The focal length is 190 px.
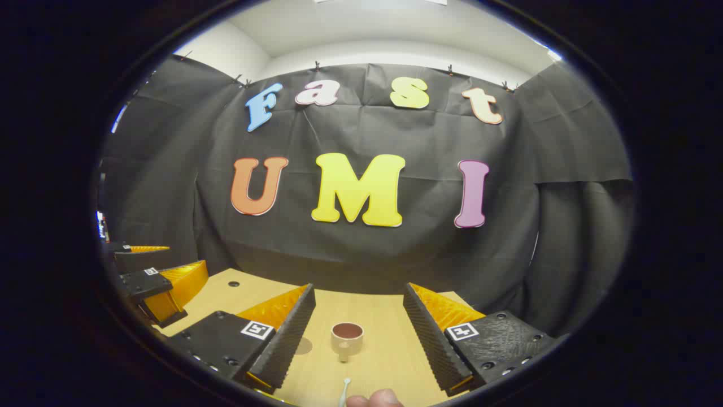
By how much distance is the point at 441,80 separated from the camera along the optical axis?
73.3 centimetres

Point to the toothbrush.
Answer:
[343, 394]

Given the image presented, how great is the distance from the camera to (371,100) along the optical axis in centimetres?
74.6

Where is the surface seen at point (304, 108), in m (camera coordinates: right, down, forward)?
(-0.297, -0.579, 0.760)

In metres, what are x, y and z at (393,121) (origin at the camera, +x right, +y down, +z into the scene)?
(0.142, -0.444, 0.729)

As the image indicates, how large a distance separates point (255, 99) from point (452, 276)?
152.7 cm

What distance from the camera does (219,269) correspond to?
697mm

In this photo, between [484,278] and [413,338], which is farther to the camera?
[484,278]

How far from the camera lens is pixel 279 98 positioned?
2.567ft

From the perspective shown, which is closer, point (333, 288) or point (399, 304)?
point (399, 304)

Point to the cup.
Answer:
(347,337)

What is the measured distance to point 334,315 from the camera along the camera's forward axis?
498 millimetres

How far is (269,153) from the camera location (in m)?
0.750

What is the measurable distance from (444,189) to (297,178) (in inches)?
24.04

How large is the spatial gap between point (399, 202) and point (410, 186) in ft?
0.279

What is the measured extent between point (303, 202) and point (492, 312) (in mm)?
1088

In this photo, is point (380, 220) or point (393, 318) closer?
point (393, 318)

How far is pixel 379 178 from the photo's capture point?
702 millimetres

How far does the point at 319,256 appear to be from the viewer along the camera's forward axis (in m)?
0.685
